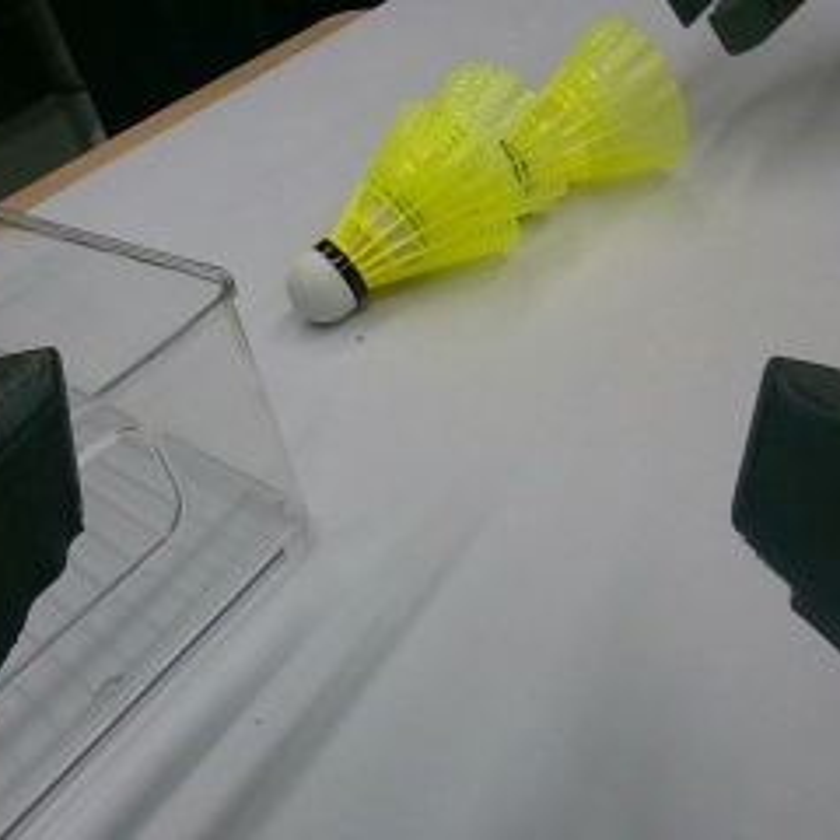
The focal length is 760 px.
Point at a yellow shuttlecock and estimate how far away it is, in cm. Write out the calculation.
Position in the image: (603, 131)
Endpoints: (555, 79), (669, 165)
Apparent size = sqrt((669 - 555)^2 + (165 - 79)^2) = 143 px
Physical size: about 5.9 cm
Distance = focal length * physical size / apparent size = 760 * 5.9 / 143 = 31.4 cm
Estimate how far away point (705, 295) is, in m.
0.25
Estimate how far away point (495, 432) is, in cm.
22.3
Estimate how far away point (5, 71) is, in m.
1.73
